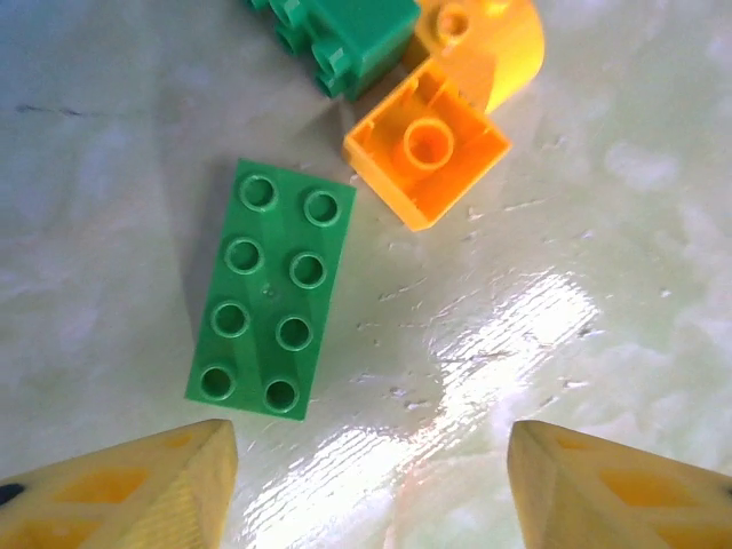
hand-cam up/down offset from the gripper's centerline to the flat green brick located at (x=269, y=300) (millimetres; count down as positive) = -11
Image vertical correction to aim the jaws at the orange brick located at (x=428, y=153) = up
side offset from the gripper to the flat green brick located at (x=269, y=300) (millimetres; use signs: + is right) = -26
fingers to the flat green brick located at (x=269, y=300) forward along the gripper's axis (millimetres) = 27
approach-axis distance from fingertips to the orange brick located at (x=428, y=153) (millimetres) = 52
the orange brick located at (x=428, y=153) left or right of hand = right
